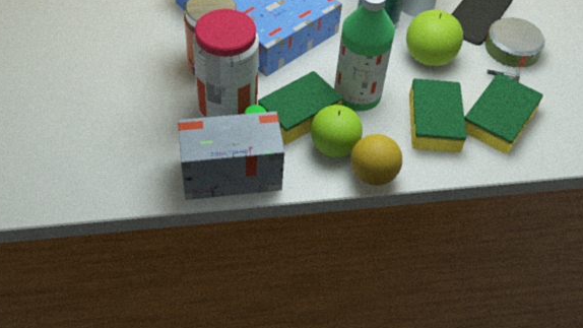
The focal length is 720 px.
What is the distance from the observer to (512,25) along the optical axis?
3.610 feet

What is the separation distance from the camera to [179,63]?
1064 mm

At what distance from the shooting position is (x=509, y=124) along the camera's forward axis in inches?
38.62

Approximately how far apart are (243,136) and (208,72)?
98mm

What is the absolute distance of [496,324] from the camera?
6.074 ft

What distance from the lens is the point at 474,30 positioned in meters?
1.13

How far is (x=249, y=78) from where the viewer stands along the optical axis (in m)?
0.93

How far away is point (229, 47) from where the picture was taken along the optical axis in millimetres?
875

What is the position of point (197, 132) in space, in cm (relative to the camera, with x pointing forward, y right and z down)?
(88.1, -11.5, -3.9)

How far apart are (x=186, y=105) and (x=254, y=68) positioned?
0.14 metres

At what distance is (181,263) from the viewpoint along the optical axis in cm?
191.4

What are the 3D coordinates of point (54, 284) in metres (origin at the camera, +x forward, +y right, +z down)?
(1.859, -0.607, 0.309)

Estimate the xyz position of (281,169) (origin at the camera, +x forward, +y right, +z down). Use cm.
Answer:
(89.5, -1.2, 0.6)

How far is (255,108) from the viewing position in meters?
0.96
